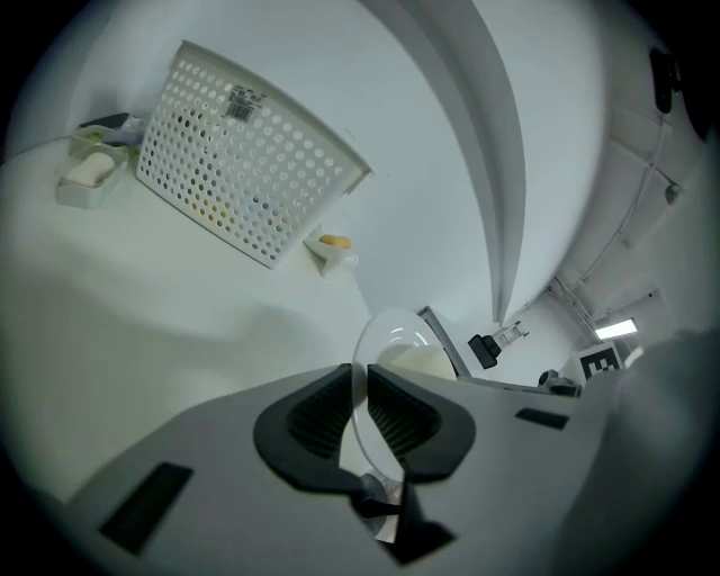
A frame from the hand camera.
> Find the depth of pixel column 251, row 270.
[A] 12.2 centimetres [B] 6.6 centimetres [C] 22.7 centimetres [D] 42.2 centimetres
C
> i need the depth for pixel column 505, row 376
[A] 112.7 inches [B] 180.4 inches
A
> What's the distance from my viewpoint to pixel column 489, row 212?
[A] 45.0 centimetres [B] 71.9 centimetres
B
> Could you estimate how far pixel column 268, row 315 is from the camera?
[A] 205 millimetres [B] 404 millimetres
A
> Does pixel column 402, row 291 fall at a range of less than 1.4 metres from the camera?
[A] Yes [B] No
A
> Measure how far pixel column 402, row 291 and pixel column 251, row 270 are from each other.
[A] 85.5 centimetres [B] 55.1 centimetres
A
